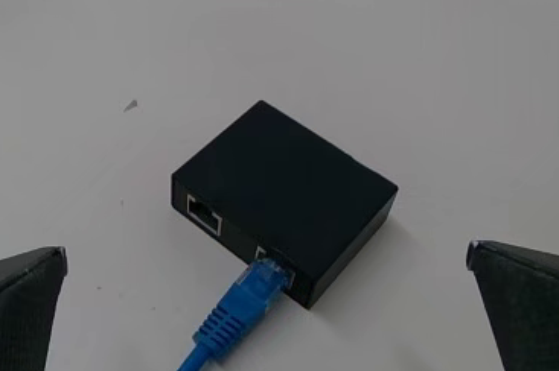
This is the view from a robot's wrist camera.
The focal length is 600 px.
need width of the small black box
about 5.7cm
